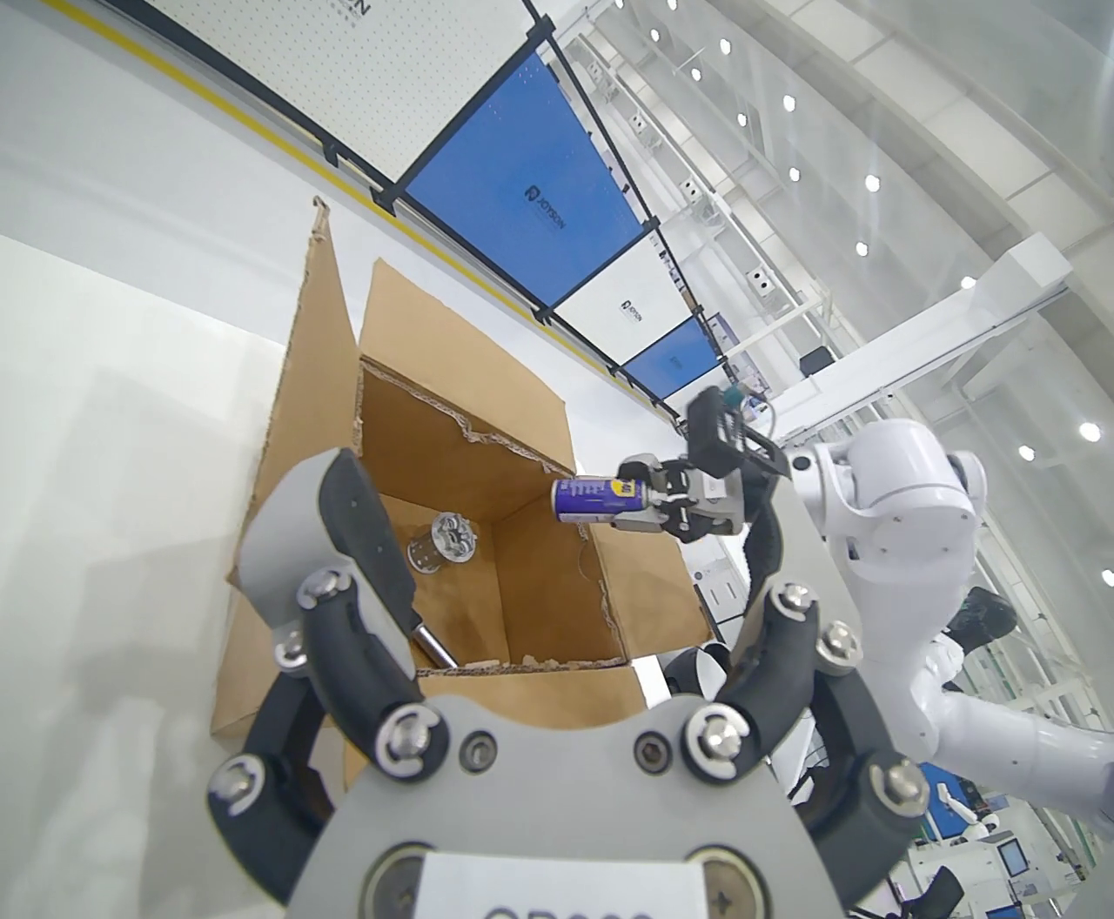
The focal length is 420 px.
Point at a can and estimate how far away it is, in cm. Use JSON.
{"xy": [578, 499], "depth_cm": 41.7}
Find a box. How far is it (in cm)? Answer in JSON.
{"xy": [543, 620], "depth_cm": 49.2}
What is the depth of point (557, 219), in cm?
262.3
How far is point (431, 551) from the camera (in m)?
0.441
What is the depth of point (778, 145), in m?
6.379
